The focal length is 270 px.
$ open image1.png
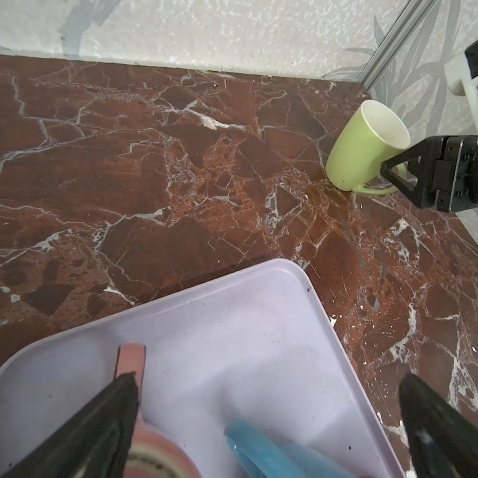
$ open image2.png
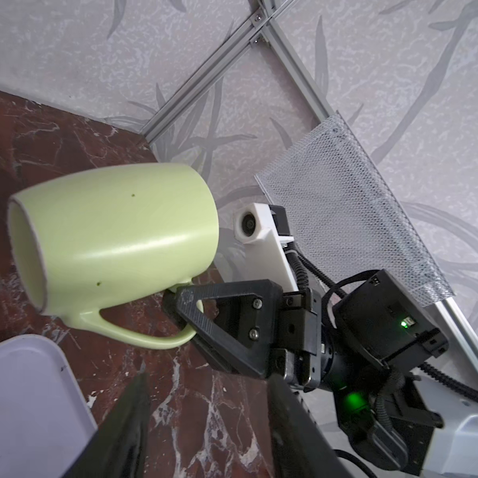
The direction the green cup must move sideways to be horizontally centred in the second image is right.
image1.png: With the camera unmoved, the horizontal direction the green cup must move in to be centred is left.
